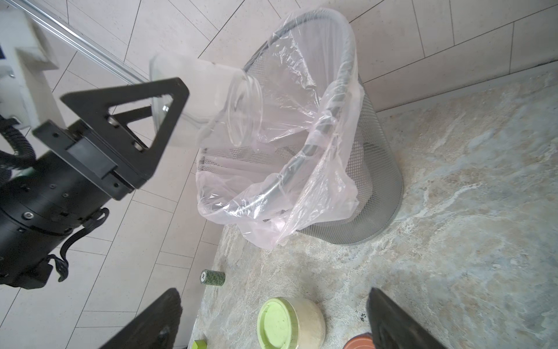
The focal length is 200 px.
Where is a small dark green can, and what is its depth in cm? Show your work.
Position in the image: (212, 278)
Opposite edges: (200, 276), (224, 280)
Span in pixels = √((224 - 200)² + (280 - 276)²) = 24 px
Actual span ≈ 7.5 cm
Distance from the camera = focal length × actual span / span in pixels = 200 × 7.5 / 24 = 62.5 cm
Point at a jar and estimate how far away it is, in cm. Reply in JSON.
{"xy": [291, 322], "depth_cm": 30.3}
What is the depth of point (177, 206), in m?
0.699
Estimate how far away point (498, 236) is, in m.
0.259
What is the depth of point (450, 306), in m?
0.267
